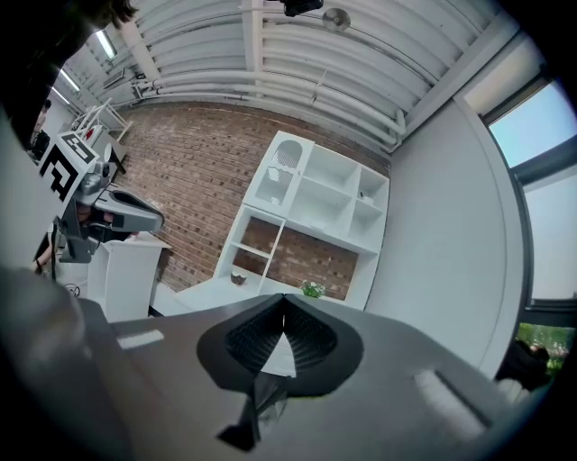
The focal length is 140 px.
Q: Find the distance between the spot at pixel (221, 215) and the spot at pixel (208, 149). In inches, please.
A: 29.7
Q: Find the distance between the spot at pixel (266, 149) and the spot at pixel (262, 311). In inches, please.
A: 57.0
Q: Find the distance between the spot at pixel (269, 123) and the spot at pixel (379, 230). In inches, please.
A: 60.2
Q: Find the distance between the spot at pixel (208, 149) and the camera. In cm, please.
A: 119.4
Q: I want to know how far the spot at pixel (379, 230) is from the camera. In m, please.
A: 0.900
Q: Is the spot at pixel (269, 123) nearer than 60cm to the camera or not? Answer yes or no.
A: no
